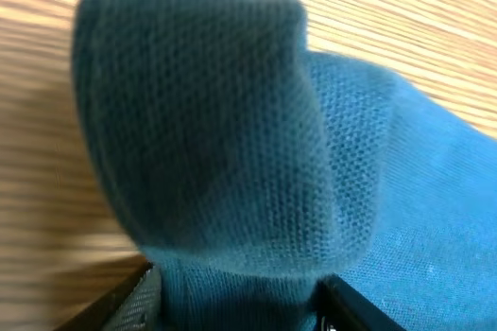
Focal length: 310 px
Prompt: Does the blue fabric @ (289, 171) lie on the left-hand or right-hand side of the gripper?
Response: Right

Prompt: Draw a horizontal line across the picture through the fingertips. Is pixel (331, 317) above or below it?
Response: Below

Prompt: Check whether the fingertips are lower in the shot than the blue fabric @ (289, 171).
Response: Yes

